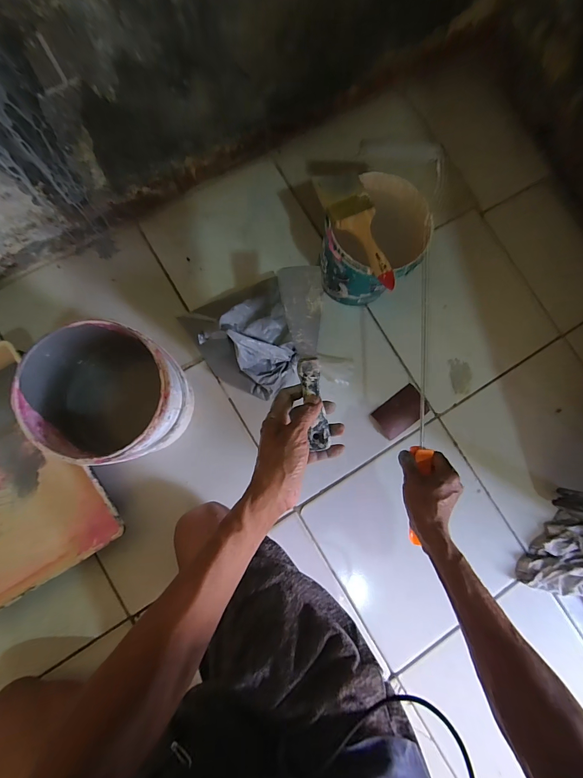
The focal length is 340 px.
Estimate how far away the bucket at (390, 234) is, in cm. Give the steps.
Edge pixels: (370, 171), (369, 303)
Real span across the line of sight ~ 23.2 cm
Span in the image = sqrt((370 - 369)**2 + (303 - 171)**2) = 132 px
Depth = focal length * real span / span in the image = 340 * 23.2 / 132 = 59.8 cm
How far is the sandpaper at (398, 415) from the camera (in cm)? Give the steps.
Edge pixels: (374, 427), (419, 392)
Real span across the line of sight ~ 11.0 cm
Span in the image = sqrt((419 - 374)**2 + (427 - 392)**2) = 57 px
Depth = focal length * real span / span in the image = 340 * 11.0 / 57 = 65.6 cm
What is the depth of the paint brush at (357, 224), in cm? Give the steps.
Edge pixels: (346, 177), (394, 286)
Real span across the line of sight ~ 17.7 cm
Span in the image = sqrt((394 - 346)**2 + (286 - 177)**2) = 119 px
Depth = focal length * real span / span in the image = 340 * 17.7 / 119 = 50.6 cm
